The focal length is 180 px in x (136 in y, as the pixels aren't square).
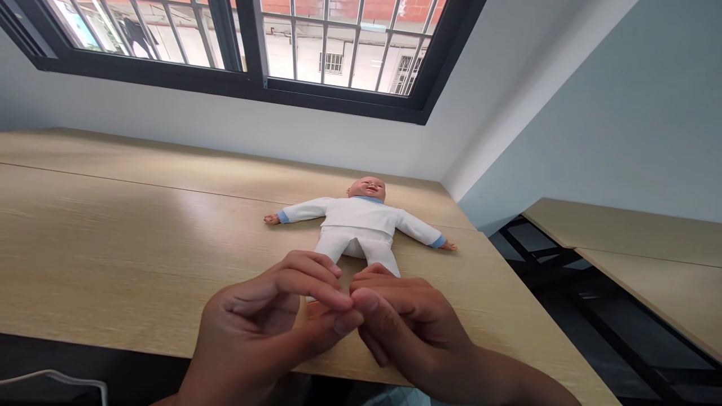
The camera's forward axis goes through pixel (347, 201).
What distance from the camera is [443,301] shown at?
0.11m

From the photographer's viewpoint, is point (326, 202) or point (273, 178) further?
point (273, 178)

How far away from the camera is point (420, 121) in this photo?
0.68 m

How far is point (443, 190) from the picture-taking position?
0.79 meters

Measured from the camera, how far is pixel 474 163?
26.42 inches

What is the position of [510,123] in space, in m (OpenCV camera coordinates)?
(0.475, -0.303, 0.539)

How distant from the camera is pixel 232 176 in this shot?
65.8cm

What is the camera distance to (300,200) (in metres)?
0.58

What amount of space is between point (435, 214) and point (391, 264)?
34.7cm

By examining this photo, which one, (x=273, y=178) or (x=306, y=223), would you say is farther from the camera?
(x=273, y=178)

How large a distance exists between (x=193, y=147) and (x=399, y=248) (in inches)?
40.01

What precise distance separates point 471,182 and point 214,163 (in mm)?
967

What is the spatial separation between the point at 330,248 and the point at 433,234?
26.7 cm

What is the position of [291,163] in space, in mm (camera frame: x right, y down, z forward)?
(-248, -220, 809)

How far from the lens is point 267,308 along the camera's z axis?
126 millimetres

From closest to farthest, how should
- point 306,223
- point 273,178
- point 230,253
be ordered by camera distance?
point 230,253
point 306,223
point 273,178

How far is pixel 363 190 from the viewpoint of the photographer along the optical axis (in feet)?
1.63

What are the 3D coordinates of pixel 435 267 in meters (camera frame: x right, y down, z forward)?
(0.197, 0.198, 0.416)

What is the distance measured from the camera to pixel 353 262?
40.5cm

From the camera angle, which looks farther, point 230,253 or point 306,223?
point 306,223

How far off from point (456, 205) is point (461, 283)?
0.41 meters

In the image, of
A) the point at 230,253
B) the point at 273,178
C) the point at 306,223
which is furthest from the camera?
the point at 273,178

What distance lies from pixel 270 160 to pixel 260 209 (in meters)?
0.41
